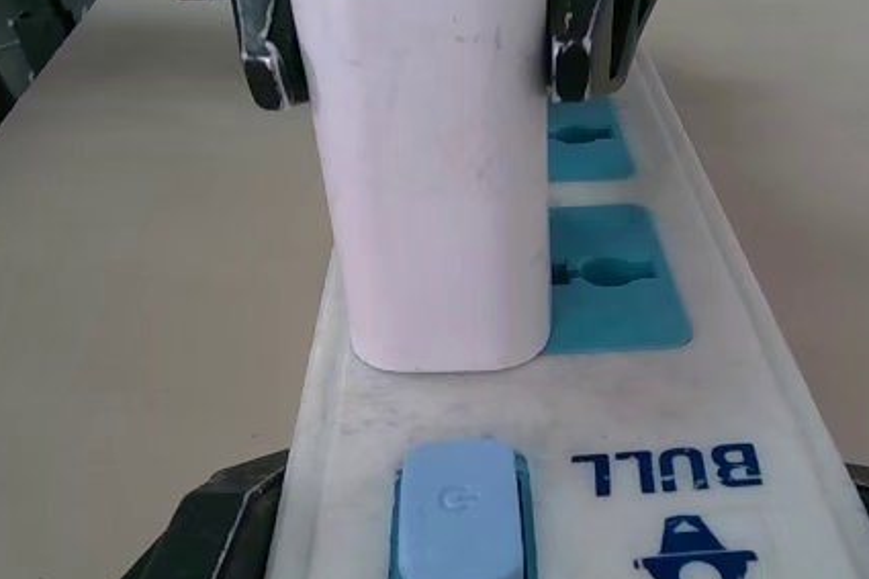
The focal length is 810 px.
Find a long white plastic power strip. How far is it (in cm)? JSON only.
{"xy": [659, 424], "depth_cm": 8.5}
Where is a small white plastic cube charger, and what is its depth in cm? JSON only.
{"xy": [422, 140], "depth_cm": 7.5}
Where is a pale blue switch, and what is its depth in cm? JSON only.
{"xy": [450, 528], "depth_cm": 7.1}
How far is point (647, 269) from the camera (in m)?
0.108
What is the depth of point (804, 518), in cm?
7.5
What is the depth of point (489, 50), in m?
0.072
